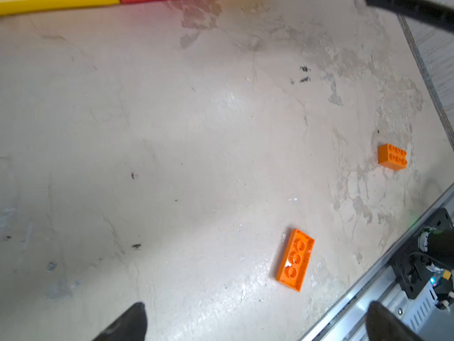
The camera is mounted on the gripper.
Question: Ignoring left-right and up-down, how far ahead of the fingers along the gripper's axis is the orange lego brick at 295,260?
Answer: 147 mm.

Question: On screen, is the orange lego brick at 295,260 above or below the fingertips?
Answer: Above.

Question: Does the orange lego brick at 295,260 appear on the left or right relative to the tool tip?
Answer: Right.

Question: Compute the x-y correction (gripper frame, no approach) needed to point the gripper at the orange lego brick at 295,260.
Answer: Right by 48 mm, down by 118 mm.

